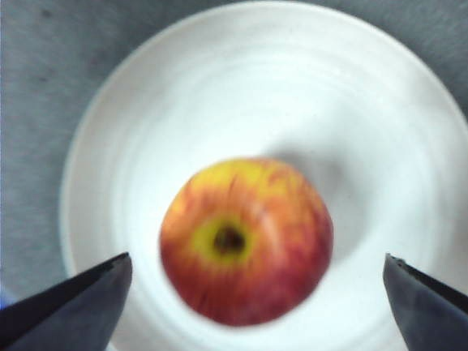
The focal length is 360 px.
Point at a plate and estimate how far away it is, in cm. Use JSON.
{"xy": [298, 83], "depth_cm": 19.1}
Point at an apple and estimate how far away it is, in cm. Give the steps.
Pixel: (246, 238)
Endpoints: (174, 287), (316, 192)
Size in the image = sqrt((316 - 174)**2 + (287 - 192)**2) = 171 px
Real size ~ 6.6 cm
Distance = focal length * real size / size in the image = 360 * 6.6 / 171 = 13.9 cm
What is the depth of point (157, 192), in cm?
20.6
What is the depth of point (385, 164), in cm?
18.5
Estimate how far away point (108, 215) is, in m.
0.21
